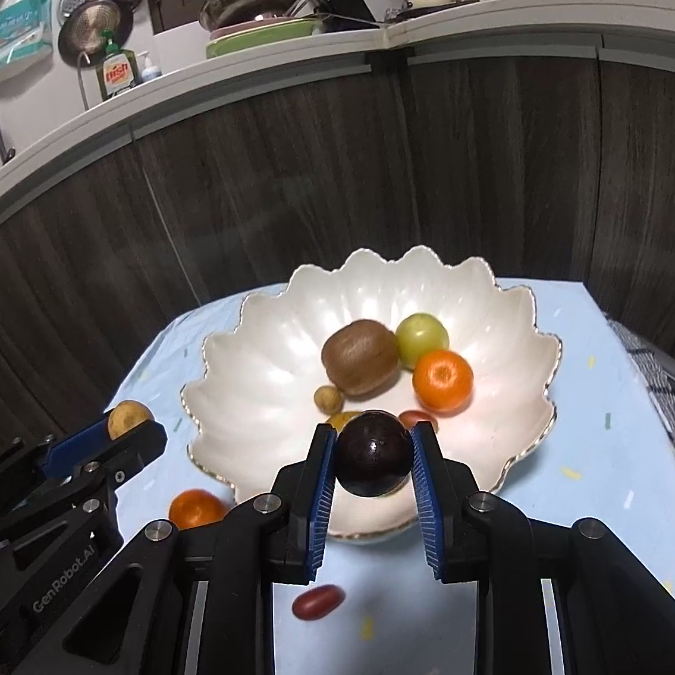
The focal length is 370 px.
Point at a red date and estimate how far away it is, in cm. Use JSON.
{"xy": [322, 599], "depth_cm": 18.0}
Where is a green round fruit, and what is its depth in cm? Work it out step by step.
Position in the image: (421, 333)
Edge pixels: (398, 350), (442, 324)
Apparent size = sqrt((442 - 398)**2 + (350 - 324)**2) = 51 px
Physical size ~ 4.2 cm
Depth = focal length * physical size / apparent size = 370 * 4.2 / 51 = 30.5 cm
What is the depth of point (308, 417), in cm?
30.4
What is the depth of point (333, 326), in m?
0.373
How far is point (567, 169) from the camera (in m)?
0.355
